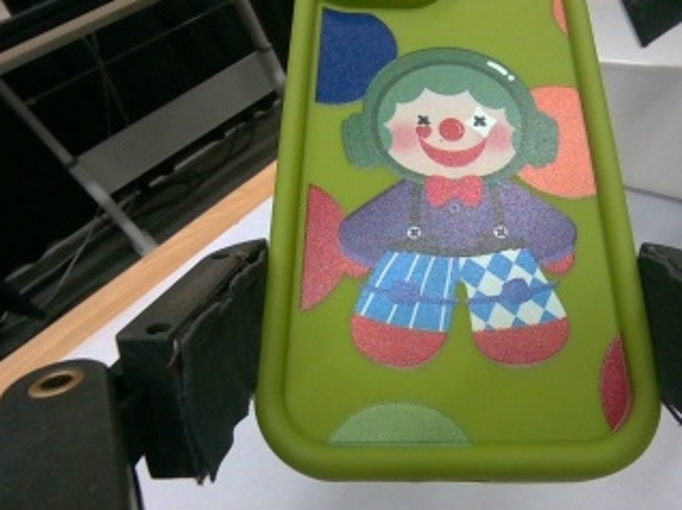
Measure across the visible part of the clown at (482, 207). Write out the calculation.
Real span: about 3.7 cm
Edge pixels: (363, 207), (552, 207)
Span in pixels = 552 - 363 = 189 px
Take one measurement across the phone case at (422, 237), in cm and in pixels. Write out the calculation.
Real span: about 6.8 cm
Edge pixels: (271, 237), (629, 237)
Span in pixels = 629 - 271 = 358 px
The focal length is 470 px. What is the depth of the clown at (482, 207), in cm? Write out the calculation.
Distance from the camera = focal length * real span / span in pixels = 470 * 3.7 / 189 = 9.2 cm
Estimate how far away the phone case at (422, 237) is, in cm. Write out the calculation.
Distance from the camera = focal length * real span / span in pixels = 470 * 6.8 / 358 = 8.9 cm
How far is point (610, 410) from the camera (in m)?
0.08
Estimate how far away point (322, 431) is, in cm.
7.8
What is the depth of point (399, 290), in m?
0.09
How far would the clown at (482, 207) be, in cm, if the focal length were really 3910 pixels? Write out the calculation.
Distance from the camera = focal length * real span / span in pixels = 3910 * 3.7 / 189 = 76.5 cm
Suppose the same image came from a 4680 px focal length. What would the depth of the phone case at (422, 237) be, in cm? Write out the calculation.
Distance from the camera = focal length * real span / span in pixels = 4680 * 6.8 / 358 = 88.9 cm
